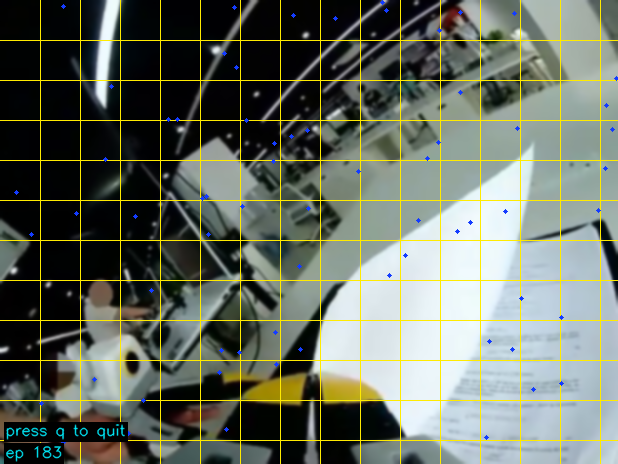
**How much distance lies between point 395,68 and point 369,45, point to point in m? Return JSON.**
{"answer_m": 0.86}

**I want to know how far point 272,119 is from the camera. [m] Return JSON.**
{"answer_m": 5.49}

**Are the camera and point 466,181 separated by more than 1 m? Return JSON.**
{"answer": false}

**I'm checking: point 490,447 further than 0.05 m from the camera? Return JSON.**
{"answer": true}

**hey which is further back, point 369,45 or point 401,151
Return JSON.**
{"answer": "point 369,45"}

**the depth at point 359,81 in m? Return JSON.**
{"answer_m": 5.05}

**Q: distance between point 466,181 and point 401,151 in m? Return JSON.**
{"answer_m": 2.81}

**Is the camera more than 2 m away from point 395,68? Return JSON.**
{"answer": true}

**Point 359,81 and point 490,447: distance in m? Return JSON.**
{"answer_m": 6.05}

